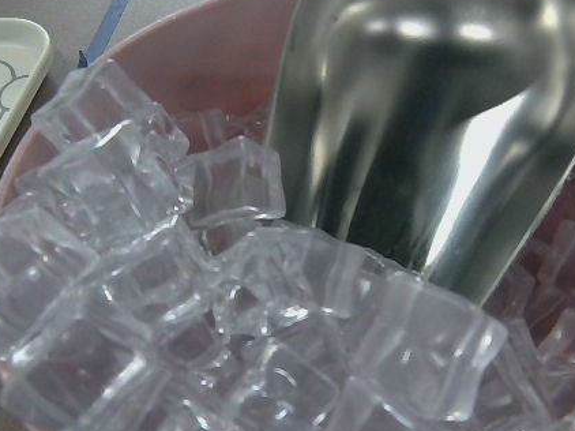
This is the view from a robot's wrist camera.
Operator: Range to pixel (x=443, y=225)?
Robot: Somewhere near 20.4 cm.
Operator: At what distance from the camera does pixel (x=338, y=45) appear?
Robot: About 21.3 cm.
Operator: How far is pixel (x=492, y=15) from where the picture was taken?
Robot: Roughly 19.1 cm.
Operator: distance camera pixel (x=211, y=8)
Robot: Maybe 23.4 cm.
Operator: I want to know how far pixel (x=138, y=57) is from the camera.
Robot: 22.8 cm from the camera.
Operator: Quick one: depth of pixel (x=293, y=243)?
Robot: It's 17.8 cm away.
